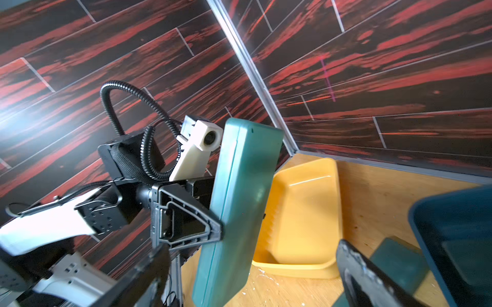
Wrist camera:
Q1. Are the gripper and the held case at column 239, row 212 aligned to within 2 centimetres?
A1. nope

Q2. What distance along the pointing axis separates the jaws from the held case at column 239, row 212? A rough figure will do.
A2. 0.07 metres

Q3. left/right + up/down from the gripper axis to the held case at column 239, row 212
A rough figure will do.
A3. left 0.01 metres / down 0.04 metres

